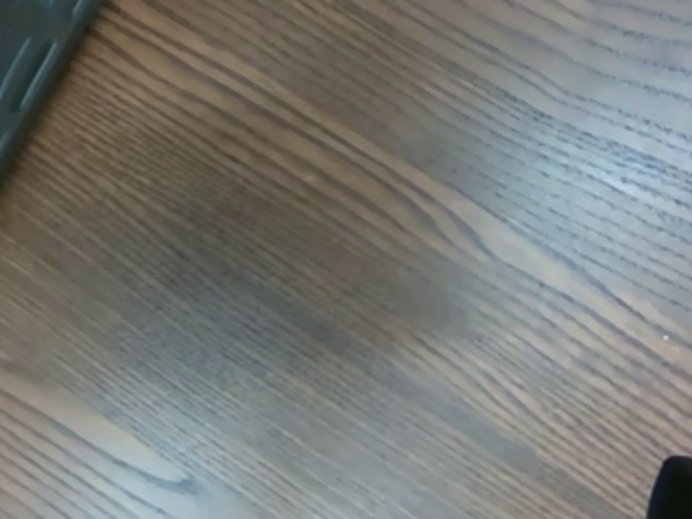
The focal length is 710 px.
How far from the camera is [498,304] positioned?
28.3 cm

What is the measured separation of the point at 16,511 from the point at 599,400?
0.260 metres

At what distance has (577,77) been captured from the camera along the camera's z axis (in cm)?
26.7

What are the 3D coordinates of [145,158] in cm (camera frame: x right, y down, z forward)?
(-8.2, -4.2, 28.2)

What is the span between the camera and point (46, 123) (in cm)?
28.2

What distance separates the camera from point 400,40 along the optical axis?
268 millimetres

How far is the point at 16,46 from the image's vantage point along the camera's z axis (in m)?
0.203

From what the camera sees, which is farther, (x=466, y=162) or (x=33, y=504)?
(x=33, y=504)

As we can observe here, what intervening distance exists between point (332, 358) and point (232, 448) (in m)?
0.060

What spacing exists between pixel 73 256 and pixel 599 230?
0.210m

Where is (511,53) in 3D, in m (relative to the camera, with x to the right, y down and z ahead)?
(0.060, -0.076, 0.266)

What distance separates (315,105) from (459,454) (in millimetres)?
151

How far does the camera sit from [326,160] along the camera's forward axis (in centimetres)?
27.8

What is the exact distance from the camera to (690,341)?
0.922ft

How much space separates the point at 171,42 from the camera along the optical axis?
10.75 inches

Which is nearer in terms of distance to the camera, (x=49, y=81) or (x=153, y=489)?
(x=49, y=81)

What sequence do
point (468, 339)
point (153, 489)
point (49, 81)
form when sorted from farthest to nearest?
point (153, 489), point (468, 339), point (49, 81)

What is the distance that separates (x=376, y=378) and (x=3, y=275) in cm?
16.7

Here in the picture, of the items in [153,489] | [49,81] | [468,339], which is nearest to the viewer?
[49,81]

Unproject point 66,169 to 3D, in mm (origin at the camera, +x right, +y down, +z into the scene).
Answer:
(-117, -38, 285)

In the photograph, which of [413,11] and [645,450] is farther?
[645,450]

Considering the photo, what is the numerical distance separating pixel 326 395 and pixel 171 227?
0.094 metres

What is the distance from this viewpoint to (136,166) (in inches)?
11.14
